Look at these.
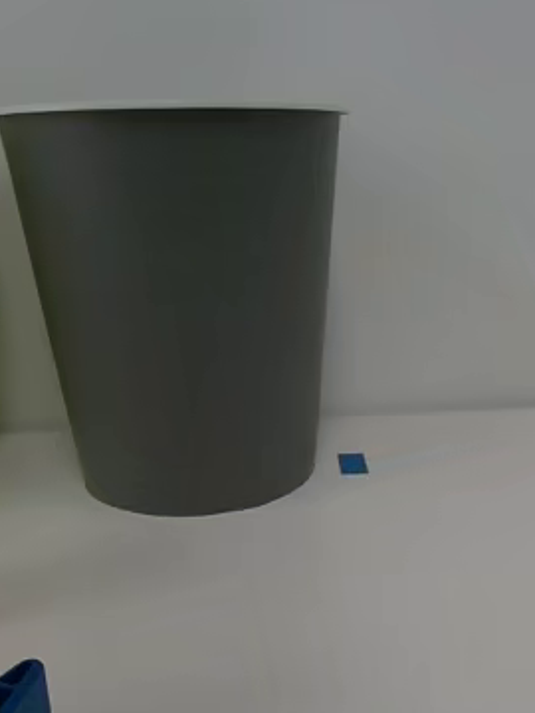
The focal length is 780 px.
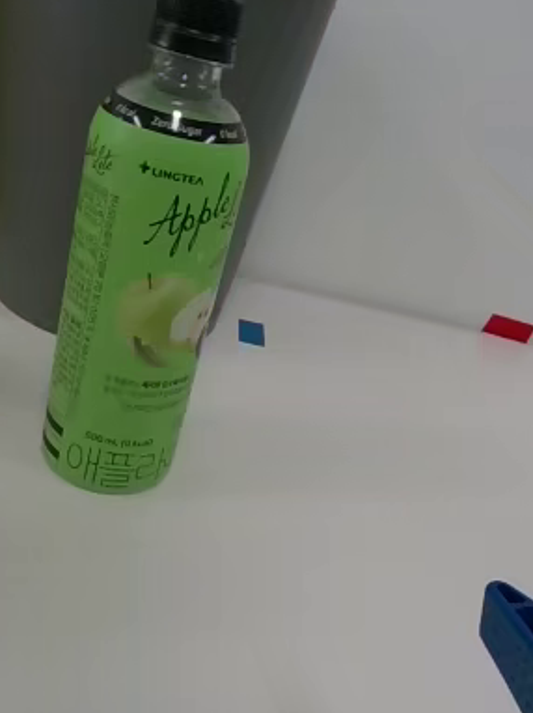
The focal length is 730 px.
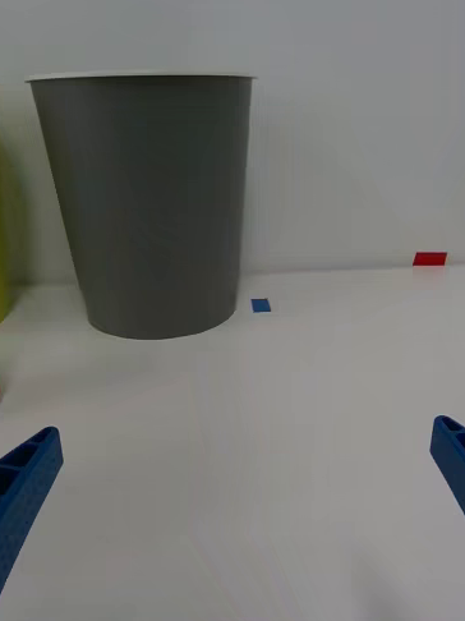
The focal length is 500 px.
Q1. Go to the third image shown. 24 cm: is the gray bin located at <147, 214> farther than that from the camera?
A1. Yes.

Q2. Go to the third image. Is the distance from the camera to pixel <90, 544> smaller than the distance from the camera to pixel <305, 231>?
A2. Yes.

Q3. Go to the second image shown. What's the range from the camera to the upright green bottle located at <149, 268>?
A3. Its depth is about 27.6 cm.

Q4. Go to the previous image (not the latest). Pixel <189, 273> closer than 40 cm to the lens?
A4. Yes.

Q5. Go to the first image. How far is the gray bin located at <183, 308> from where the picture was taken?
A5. The camera is 42.7 cm from the gray bin located at <183, 308>.

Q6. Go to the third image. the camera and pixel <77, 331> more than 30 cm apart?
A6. Yes.

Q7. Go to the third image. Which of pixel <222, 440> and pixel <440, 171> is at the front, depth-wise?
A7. Pixel <222, 440> is closest.

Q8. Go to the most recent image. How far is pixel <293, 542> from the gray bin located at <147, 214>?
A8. Somewhere around 27.3 cm.

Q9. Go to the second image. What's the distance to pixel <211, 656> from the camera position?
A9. Somewhere near 26.6 cm.

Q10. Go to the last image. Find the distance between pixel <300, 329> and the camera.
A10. 48.7 cm from the camera.

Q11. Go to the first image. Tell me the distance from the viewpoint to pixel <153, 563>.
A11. I'd say 41.5 cm.

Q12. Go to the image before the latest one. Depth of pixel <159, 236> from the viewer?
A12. Close to 27.0 cm.

